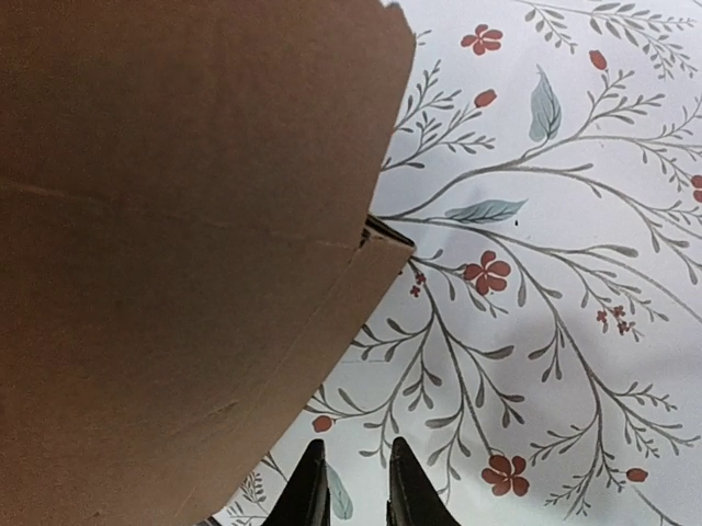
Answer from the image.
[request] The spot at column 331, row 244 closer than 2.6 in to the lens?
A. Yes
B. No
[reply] B. No
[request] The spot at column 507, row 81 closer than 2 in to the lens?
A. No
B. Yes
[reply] A. No
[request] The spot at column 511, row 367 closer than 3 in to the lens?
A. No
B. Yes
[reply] A. No
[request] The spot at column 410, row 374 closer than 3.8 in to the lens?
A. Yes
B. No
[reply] B. No
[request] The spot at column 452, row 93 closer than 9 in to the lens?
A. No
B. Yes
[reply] B. Yes
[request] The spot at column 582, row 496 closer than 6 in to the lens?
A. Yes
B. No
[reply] A. Yes
